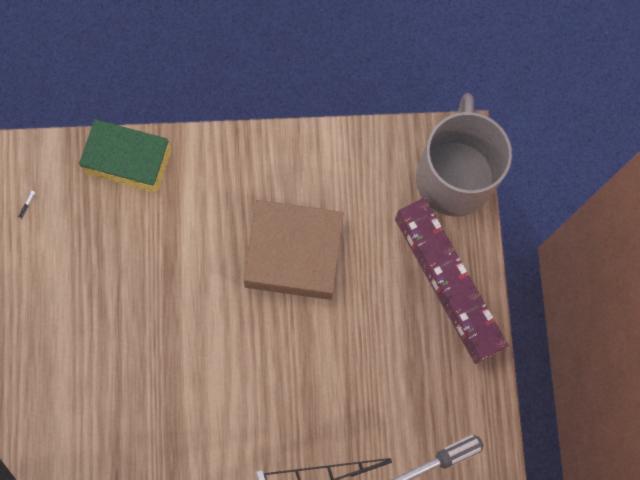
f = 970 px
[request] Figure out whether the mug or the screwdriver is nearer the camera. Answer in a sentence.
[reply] The nearer one is the screwdriver.
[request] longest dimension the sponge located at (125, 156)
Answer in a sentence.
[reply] It's about 93 mm long.
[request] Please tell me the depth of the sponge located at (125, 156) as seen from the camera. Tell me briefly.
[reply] About 1090 mm.
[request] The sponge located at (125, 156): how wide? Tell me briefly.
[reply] 62 mm or so.
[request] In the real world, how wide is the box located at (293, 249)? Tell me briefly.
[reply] Just about 98 mm.
